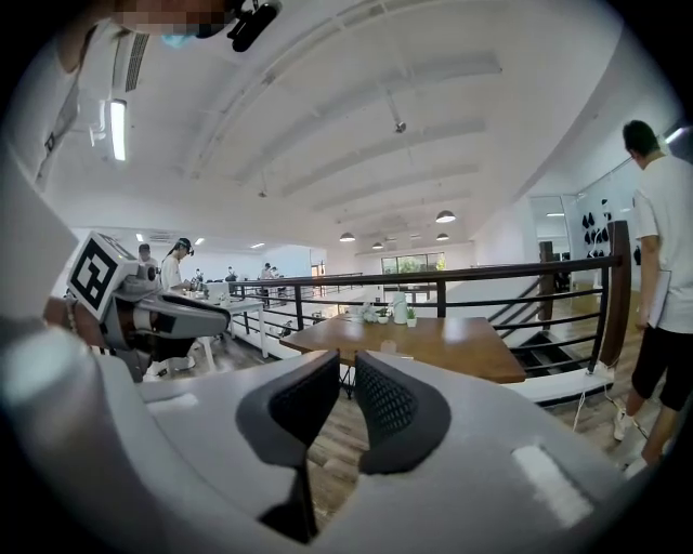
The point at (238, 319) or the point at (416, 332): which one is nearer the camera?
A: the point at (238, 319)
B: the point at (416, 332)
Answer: B
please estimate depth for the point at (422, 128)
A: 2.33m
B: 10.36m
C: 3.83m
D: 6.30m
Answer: A
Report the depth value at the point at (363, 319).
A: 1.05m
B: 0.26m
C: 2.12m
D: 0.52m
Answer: A
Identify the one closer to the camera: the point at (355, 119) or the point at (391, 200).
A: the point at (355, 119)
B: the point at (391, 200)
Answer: A
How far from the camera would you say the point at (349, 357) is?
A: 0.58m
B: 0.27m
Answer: A
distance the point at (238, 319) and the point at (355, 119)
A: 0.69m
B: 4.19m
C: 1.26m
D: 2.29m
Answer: B
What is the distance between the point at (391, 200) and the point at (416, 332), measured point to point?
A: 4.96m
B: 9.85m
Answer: A
